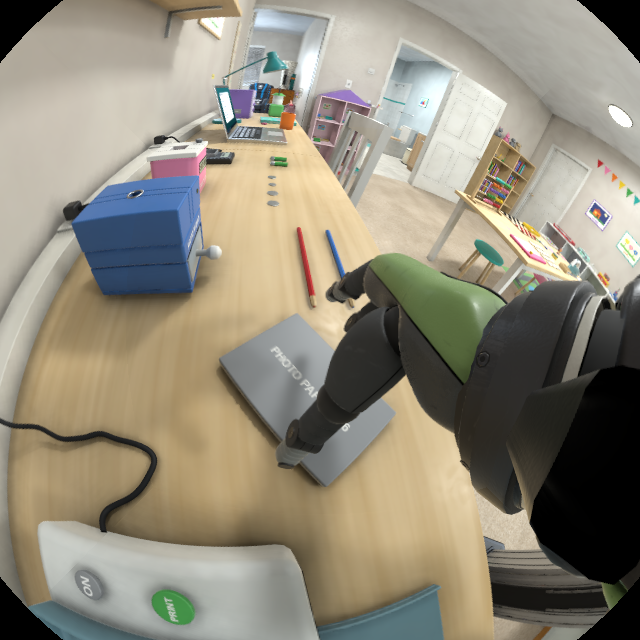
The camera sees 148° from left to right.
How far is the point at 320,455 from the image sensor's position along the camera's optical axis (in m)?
0.18

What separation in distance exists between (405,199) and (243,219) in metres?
2.96

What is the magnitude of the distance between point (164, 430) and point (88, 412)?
0.09 m

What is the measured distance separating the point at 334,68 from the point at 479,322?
3401 millimetres

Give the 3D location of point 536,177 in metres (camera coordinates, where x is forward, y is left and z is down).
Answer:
(2.740, -3.967, -2.611)

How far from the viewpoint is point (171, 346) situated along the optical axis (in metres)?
0.22

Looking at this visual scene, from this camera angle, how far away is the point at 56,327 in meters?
0.18

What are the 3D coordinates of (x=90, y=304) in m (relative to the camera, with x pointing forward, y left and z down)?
(0.220, 0.294, -0.020)

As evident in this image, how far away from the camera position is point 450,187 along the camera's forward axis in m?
3.18

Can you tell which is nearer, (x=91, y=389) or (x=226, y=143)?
(x=91, y=389)

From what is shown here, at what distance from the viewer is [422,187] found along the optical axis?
10.683 ft

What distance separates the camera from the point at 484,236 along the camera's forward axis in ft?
9.26

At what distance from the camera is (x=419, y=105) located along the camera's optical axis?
371.3cm

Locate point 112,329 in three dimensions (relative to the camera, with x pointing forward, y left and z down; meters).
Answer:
(0.212, 0.236, 0.011)

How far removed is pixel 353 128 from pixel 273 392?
41.70 inches

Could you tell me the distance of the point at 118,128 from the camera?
1.083 ft

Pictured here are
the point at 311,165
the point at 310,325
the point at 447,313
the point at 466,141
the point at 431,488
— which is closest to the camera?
the point at 447,313

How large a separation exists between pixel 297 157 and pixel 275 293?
616 millimetres

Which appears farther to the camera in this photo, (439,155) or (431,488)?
(439,155)

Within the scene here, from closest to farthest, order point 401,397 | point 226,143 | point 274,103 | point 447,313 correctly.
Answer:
point 447,313 → point 401,397 → point 226,143 → point 274,103

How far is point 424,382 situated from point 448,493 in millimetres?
223

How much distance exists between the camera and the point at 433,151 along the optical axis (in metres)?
2.77

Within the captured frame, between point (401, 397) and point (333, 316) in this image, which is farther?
point (333, 316)
